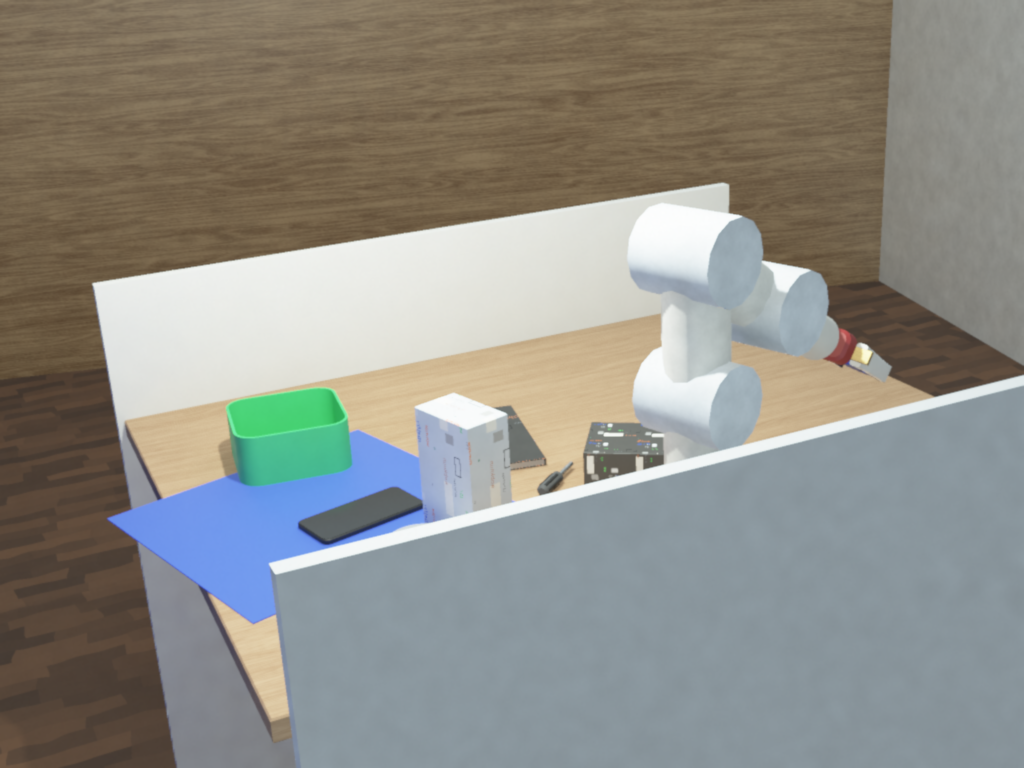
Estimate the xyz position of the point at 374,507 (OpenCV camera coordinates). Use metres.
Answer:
(-0.176, 0.158, 1.669)

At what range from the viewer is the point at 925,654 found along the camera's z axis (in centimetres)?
138.0

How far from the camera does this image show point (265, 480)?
5.792 ft

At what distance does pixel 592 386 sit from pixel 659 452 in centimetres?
38.8

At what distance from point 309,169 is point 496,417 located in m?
3.50

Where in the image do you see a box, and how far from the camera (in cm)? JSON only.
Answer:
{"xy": [462, 457], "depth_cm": 150.9}

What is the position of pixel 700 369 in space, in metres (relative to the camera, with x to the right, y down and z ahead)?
(0.203, -0.016, 1.403)

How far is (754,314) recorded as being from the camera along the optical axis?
4.721 feet

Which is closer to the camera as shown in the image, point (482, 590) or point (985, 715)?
point (482, 590)

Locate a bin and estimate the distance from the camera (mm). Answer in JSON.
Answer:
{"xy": [289, 447], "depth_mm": 1760}

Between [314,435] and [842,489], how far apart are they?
77.6 cm

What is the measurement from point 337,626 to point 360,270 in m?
1.12

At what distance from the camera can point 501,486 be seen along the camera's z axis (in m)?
1.54

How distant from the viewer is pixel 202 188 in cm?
477.4

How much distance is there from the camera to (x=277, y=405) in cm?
189.6

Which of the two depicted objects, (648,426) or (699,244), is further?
(648,426)

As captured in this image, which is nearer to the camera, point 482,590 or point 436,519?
point 482,590

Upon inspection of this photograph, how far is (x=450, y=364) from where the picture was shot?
2.18 metres

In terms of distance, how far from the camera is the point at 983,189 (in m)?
4.57
